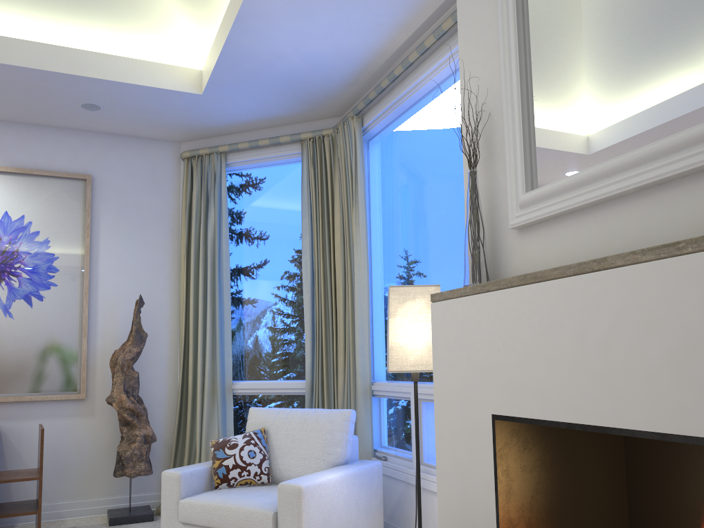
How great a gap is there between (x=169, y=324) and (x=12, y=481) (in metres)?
1.36

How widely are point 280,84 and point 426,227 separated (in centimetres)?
122

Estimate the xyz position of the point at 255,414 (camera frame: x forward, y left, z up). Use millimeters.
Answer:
(3124, 500, -778)

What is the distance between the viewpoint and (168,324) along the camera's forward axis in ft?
13.6

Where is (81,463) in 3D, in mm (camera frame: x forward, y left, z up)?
(3800, 1706, -1260)

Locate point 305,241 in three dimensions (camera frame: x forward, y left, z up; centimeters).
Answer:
(389, 29, 14)

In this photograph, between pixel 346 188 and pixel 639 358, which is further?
pixel 346 188

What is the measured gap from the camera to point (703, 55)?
121 cm

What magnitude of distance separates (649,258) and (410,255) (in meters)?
2.05

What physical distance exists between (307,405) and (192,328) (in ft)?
3.15

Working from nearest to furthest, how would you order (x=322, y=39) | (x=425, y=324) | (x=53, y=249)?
(x=425, y=324), (x=322, y=39), (x=53, y=249)

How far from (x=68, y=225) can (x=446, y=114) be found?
255 cm

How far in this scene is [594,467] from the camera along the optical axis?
67.2 inches

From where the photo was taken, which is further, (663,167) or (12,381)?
(12,381)

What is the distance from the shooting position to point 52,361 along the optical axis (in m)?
3.82

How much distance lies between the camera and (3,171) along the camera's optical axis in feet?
12.8

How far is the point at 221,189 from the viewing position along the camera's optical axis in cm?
416

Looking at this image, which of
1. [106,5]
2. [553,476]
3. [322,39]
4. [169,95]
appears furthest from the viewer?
[169,95]

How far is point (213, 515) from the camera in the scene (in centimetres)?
254

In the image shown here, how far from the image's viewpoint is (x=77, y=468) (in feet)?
12.4

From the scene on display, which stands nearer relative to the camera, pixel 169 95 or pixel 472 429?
pixel 472 429

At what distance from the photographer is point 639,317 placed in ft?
3.92

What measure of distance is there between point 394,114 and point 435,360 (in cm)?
190
